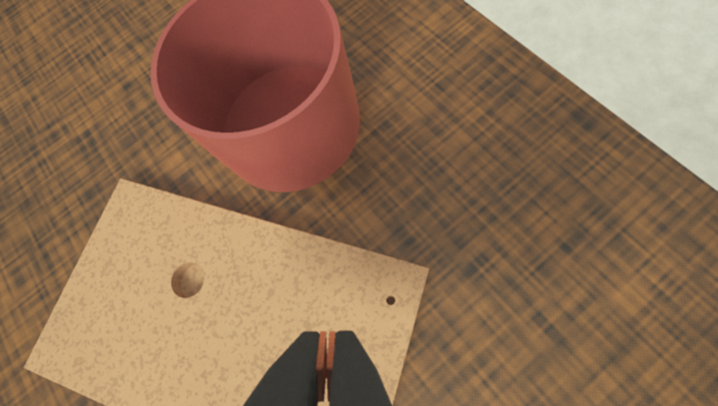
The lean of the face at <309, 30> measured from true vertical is 1 degree.
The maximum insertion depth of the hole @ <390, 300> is 7 mm.
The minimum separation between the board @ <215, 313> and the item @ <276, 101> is 18 mm.
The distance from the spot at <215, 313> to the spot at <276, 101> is 130 mm.
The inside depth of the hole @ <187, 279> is 9 mm.
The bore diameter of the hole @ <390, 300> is 5 mm.
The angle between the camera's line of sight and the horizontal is 70 degrees.
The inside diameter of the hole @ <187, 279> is 19 mm.
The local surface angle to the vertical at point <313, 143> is 0 degrees.
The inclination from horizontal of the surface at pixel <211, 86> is 89 degrees.
